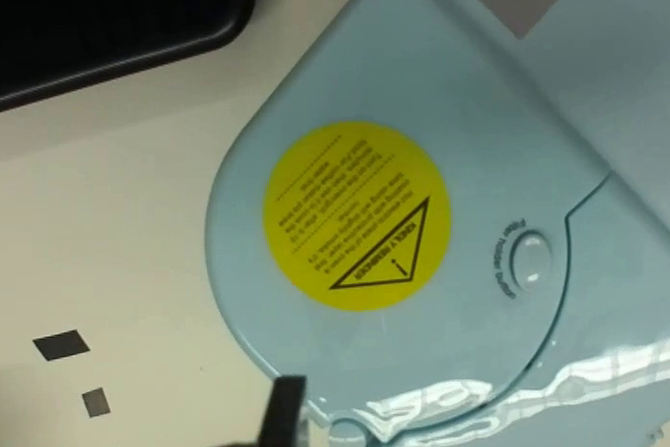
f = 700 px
I need the width of the yellow sticker.
=> Around 2.5 inches across.
Give the depth of the glossy lid relative to the camera.
=> The camera is 8.9 inches from the glossy lid.
Tell me the distance from the camera to the yellow sticker.
=> Roughly 9.4 inches.
